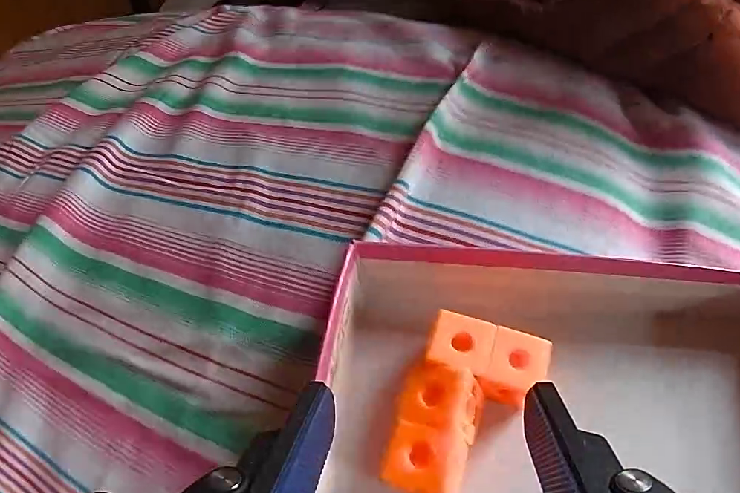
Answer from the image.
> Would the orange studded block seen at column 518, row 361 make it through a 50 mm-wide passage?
Yes.
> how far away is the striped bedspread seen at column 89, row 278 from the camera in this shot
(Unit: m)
0.188 m.
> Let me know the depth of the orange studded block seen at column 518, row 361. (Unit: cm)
14.7 cm.
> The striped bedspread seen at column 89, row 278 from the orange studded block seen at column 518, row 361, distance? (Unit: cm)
21.0 cm.
